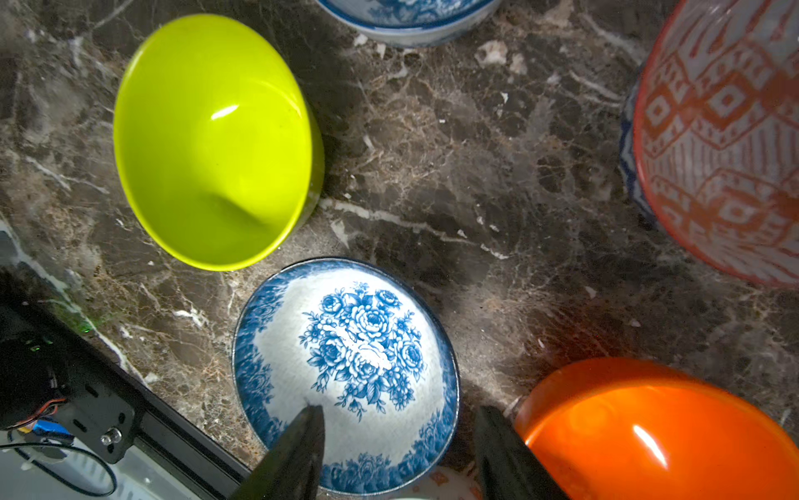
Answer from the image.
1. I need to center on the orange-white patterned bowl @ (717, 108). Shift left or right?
right
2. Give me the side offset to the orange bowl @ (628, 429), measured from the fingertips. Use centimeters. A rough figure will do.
13 centimeters right
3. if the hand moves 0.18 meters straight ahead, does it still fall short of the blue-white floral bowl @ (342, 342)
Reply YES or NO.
NO
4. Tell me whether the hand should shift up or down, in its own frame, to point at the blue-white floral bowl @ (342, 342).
down
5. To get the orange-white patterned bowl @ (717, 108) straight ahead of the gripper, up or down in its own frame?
up
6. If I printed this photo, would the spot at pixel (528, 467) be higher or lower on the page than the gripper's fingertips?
lower
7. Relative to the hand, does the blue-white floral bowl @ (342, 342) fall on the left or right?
left
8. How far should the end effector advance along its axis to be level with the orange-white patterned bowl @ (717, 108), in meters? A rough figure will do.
0.08 meters
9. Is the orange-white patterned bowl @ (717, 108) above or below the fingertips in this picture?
above
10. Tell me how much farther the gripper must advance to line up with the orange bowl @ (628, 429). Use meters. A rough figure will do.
0.04 meters
